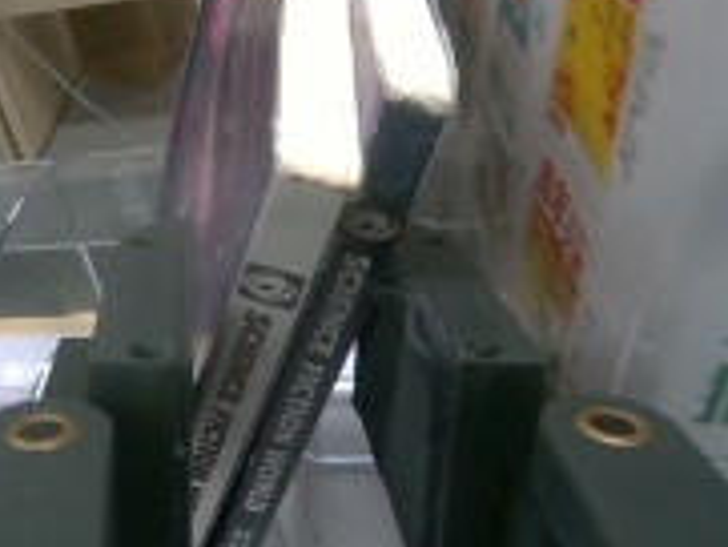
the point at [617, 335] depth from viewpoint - 3.7 inches
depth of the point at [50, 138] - 70.3 inches
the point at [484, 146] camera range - 6.2 inches
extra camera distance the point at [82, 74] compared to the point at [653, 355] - 71.1 inches
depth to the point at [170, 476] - 2.9 inches
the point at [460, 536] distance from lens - 3.3 inches
